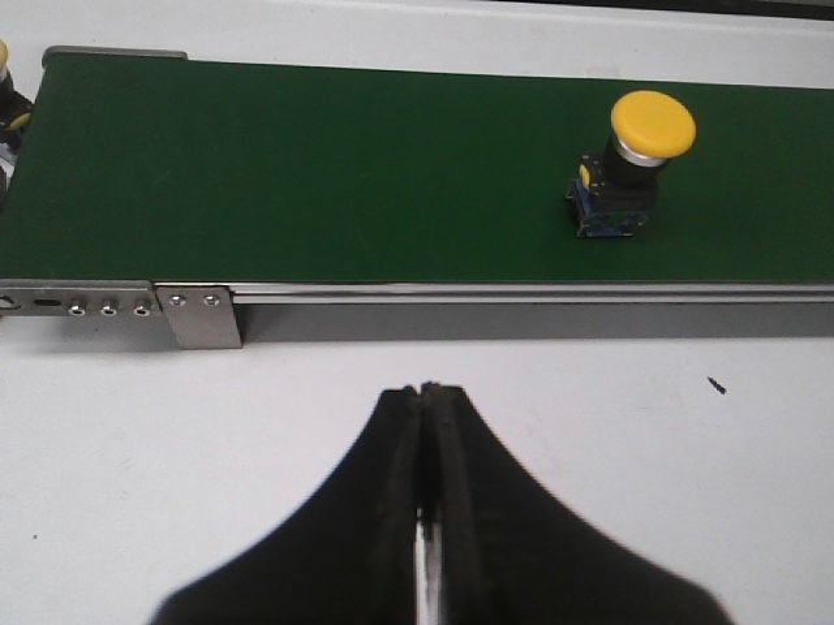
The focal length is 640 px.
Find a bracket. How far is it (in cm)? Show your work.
Location: (198, 317)
Opposite edges: (167, 317), (235, 317)
Apparent size = 235 − 167 = 68 px
True size ≈ 3.3 cm
Depth = focal length × true size ÷ apparent size = 640 × 3.3 ÷ 68 = 31.1 cm
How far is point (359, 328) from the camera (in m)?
0.378
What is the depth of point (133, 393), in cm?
34.2
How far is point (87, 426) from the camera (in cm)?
33.1
